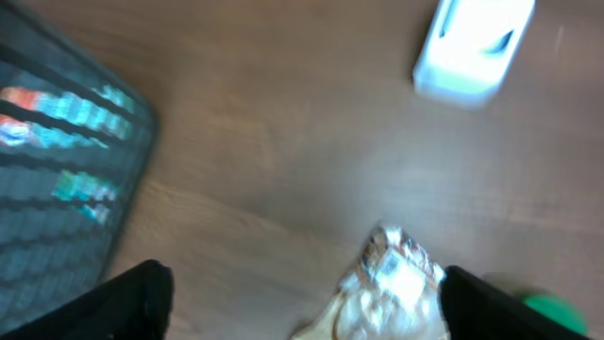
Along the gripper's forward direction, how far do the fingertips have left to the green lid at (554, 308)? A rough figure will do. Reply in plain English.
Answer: Only counting the approach direction, the green lid at (554, 308) is forward of the fingertip plane by 127 mm.
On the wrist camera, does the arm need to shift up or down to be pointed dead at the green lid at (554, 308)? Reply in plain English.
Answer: To line up on the green lid at (554, 308), the camera view shows the gripper should go down.
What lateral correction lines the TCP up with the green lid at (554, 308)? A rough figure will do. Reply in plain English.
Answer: Laterally, the green lid at (554, 308) lies away from the gripper tips by 234 mm right.
